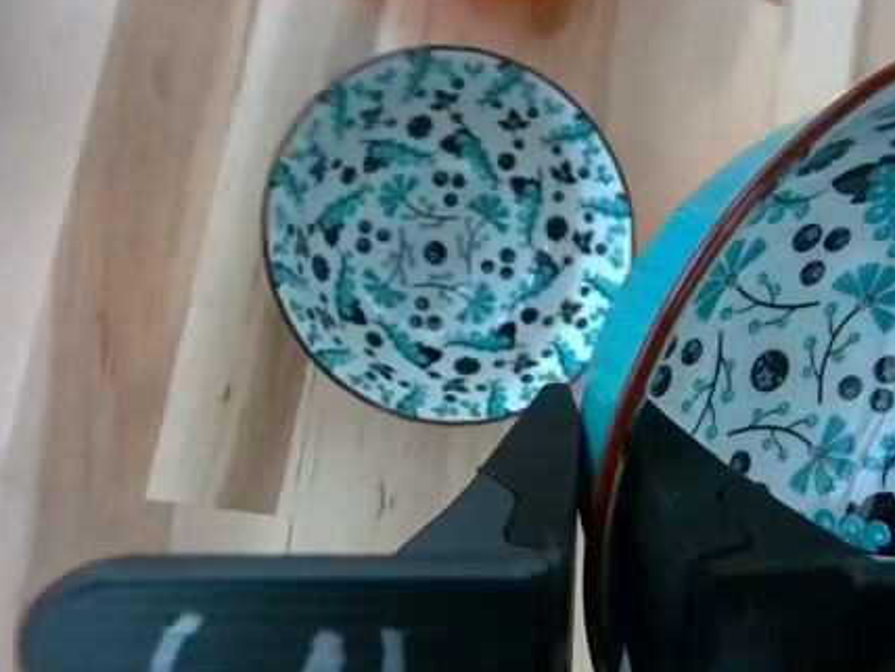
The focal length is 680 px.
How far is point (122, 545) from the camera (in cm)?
23.3
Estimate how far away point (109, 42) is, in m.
0.235
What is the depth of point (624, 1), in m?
0.300
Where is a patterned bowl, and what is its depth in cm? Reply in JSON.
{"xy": [450, 218], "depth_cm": 26.3}
